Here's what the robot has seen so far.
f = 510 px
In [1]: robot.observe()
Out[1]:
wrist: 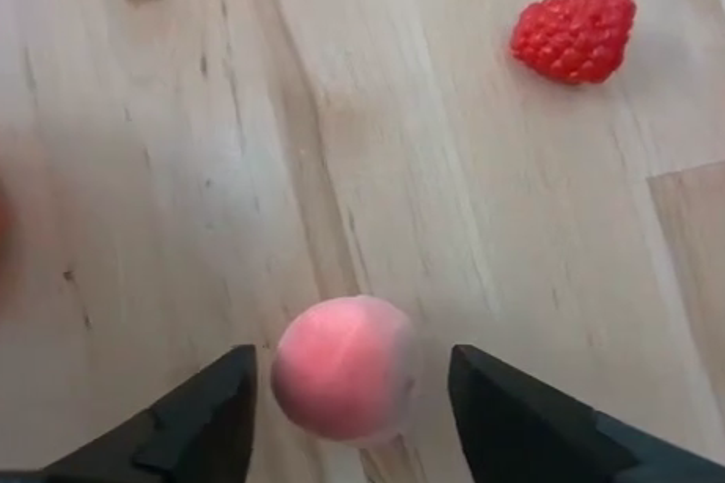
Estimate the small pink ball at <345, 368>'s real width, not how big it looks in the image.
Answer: 28 mm.
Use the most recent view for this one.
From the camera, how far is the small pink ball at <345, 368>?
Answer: 95 mm.
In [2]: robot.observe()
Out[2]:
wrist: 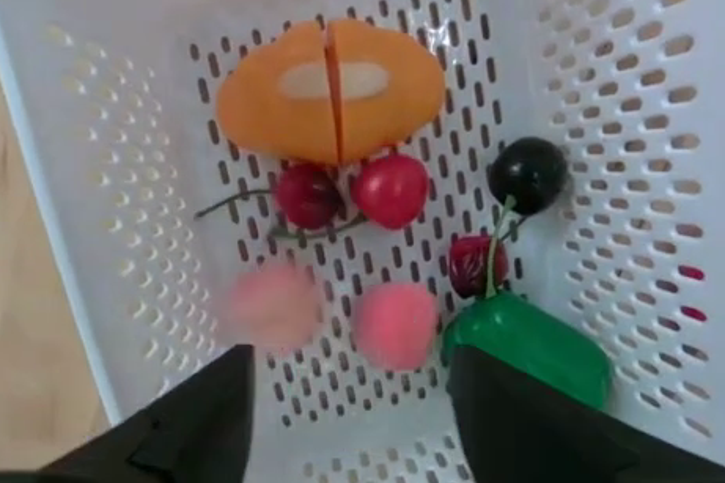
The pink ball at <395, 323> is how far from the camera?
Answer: 170 mm.
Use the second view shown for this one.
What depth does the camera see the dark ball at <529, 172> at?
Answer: 166 mm.
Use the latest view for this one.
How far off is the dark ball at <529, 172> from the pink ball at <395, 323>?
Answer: 66 mm.
